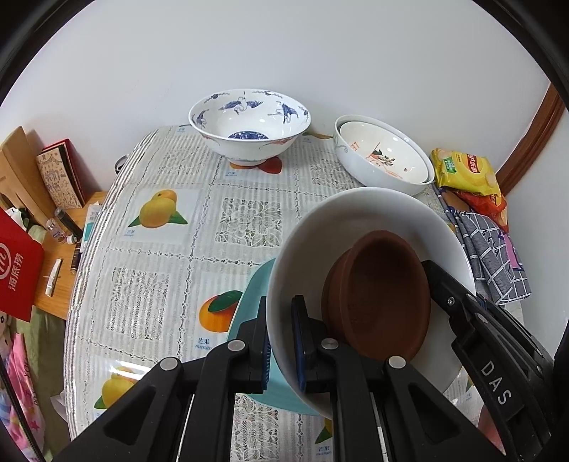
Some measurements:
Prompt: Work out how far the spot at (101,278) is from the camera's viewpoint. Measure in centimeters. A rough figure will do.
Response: 20 cm.

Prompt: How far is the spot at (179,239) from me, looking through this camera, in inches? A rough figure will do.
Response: 10 in.

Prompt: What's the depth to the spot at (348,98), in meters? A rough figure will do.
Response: 0.33 m.

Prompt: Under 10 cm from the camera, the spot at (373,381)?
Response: Yes.

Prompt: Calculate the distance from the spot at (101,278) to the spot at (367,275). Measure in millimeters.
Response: 286 mm.

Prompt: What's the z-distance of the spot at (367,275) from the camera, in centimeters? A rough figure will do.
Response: 12 cm.

